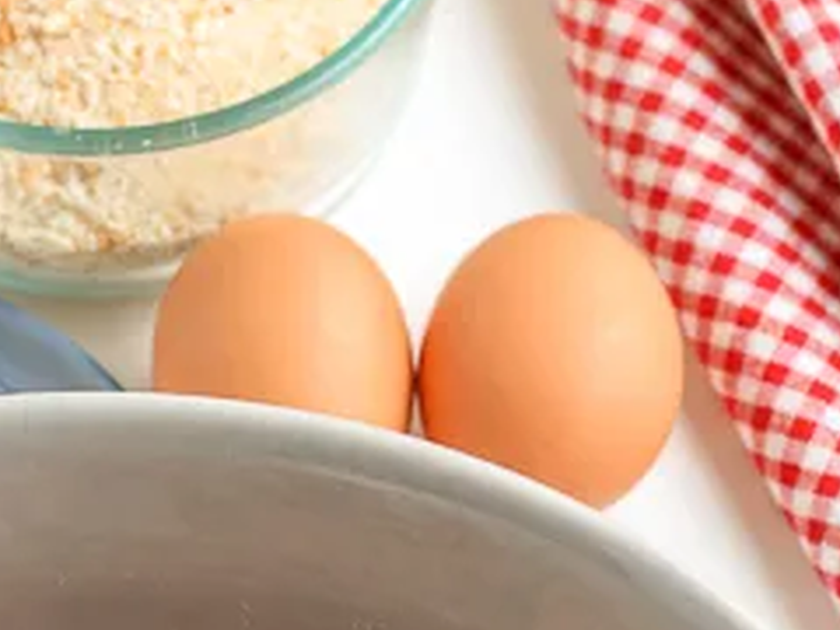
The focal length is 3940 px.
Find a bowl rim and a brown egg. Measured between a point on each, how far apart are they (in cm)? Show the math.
Bowl rim: at (89, 138), depth ≈ 71.8 cm
Brown egg: at (554, 358), depth ≈ 69.9 cm
Gap across the image ≈ 9.3 cm
Depth gap = 71.8 − 69.9 = 1.9 cm
Straight-line distance = √(gap across the image² + depth gap²) = √(9.3² + 1.9²) = 9.5 cm
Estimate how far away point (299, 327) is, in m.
0.70
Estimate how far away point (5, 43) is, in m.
0.75
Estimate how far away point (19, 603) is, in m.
0.62
